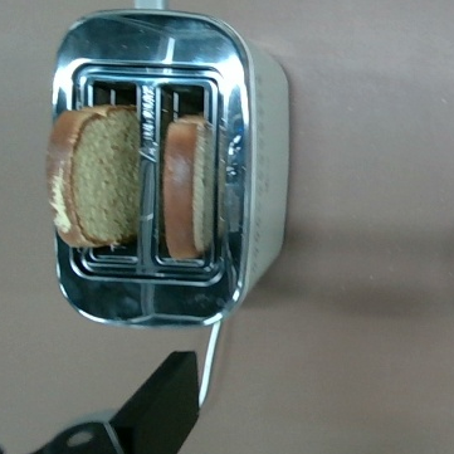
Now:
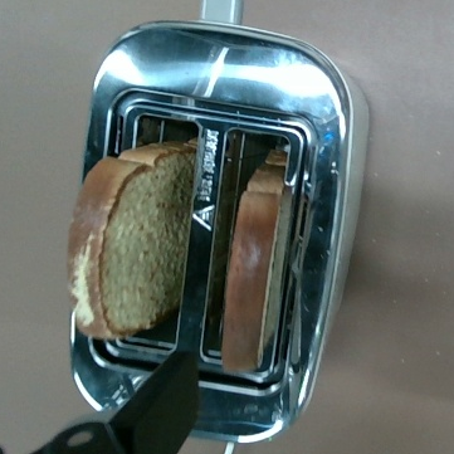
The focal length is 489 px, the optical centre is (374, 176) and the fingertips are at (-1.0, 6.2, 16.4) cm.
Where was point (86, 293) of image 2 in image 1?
[63, 205]
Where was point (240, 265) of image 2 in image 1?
[172, 172]
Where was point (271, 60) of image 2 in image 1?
[185, 31]
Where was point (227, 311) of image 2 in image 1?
[166, 209]
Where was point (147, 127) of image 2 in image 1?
[101, 95]
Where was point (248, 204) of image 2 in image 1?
[174, 129]
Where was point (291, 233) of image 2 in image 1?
[215, 158]
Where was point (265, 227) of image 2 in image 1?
[188, 144]
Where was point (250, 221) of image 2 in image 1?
[176, 140]
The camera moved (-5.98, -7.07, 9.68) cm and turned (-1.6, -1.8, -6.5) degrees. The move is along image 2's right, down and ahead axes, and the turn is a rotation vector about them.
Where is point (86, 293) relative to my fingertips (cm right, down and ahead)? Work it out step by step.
In image 1: (63, 205)
Lens distortion: small
Corrected for the turn = (63, 205) rotated by (1.6, 1.8, 6.5) degrees = (84, 157)
Disparity in y = 157 − 293 = -136 px
Pixels from centre = 157 − 176 = -19 px
Depth = (focal length × move down − pixels from centre × move ahead) / disparity = (489 × (-7.07) − (-19) × 9.68) / (-136) = (-3457.23 − (-183.92)) / (-136) = -3273.31 / (-136) = 24.1 cm
Right of the camera ≈ -14.4 cm
Down from the camera ≈ 5.9 cm
From the fingertips = (right, down, depth) − fingertips = (-14.4, 5.9, 24.1) − (-1.0, 6.2, 16.4) = (-13.4, -0.3, 7.7) cm
Between the fingers? no
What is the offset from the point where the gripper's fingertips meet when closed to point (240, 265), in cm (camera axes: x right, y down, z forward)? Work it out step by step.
In image 1: (172, 172)
Lens distortion: small
Corrected for the turn = (172, 172) rotated by (1.6, 1.8, 6.5) degrees = (192, 137)
Disparity in y = 137 − 265 = -128 px
Pixels from centre = 137 − 176 = -39 px
Depth = (focal length × move down − pixels from centre × move ahead) / disparity = (489 × (-7.07) − (-39) × 9.68) / (-128) = (-3457.23 − (-377.52)) / (-128) = -3079.71 / (-128) = 24.1 cm
Right of the camera = (x − centre x) × depth / focal length = (240 − 374) × 24.1 / 489 = -6.6 cm
Down from the camera = (y − centre y) × depth / focal length = (265 − 176) × 24.1 / 489 = 4.4 cm
From the fingertips = (right, down, depth) − fingertips = (-6.6, 4.4, 24.1) − (-1.0, 6.2, 16.4) = (-5.6, -1.8, 7.7) cm
Between the fingers? no
